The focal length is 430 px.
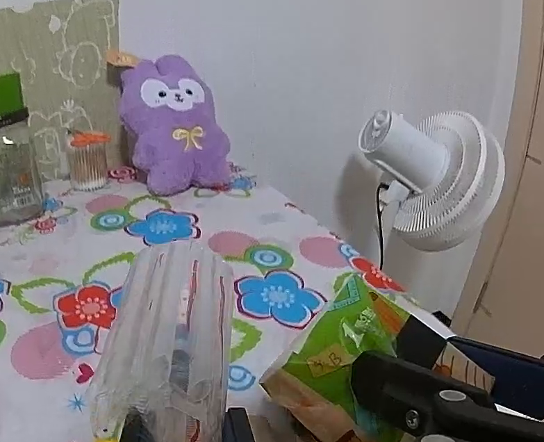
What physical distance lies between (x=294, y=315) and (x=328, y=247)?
13.0 centimetres

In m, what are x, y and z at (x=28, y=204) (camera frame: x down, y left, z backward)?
(-0.030, 0.294, -0.465)

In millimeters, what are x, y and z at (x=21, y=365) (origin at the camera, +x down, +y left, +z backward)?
(103, 184, -265)

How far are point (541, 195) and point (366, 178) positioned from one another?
561 millimetres

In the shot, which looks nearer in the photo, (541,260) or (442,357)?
(442,357)

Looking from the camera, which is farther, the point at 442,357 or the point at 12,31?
the point at 12,31

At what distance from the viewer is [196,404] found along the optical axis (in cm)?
10.5

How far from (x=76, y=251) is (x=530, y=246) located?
1.19 m

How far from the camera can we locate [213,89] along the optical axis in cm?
69.5

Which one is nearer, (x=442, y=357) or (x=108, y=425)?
(x=108, y=425)

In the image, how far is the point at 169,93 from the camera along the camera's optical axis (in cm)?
56.6

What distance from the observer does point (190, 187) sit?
1.922 feet

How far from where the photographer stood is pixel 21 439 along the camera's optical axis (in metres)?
0.21

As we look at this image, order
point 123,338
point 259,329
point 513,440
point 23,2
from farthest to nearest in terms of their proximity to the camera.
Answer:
point 23,2
point 259,329
point 123,338
point 513,440

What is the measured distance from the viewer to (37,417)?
226mm

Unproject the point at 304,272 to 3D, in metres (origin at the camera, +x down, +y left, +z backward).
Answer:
(0.049, -0.032, -0.414)

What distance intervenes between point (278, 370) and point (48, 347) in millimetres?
232

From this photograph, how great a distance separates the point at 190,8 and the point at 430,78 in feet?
1.94

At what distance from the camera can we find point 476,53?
39.08 inches

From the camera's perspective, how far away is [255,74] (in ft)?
2.37

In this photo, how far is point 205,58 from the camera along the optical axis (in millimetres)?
665

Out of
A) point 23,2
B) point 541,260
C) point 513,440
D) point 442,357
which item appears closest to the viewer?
point 513,440

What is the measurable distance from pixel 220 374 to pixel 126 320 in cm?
3.4
